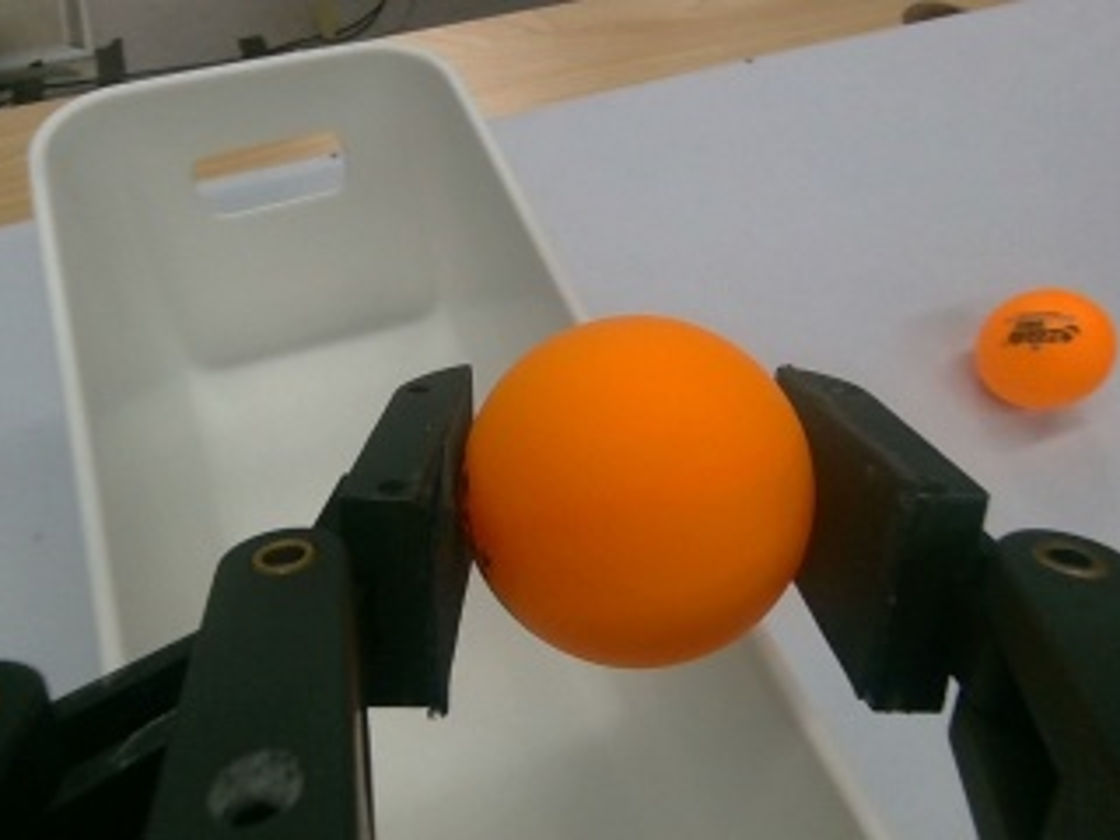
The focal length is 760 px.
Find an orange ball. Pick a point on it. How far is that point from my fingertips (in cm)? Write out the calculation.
Where the fingertips would meet: pixel (615, 463), depth ≈ 11.2 cm
Orange ball: pixel (1048, 337), depth ≈ 23.8 cm
Forward = object depth - fingertip depth = 23.8 - 11.2 = 12.6 cm
Right of the fingertips ≈ 14.9 cm
Down from the fingertips ≈ -3.2 cm
Distance = sqrt(forward^2 + right^2 + down^2) = sqrt(12.6^2 + 14.9^2 + (-3.2)^2) = 19.8 cm
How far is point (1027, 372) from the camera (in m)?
0.243
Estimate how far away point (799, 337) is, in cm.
27.7
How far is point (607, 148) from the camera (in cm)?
32.7
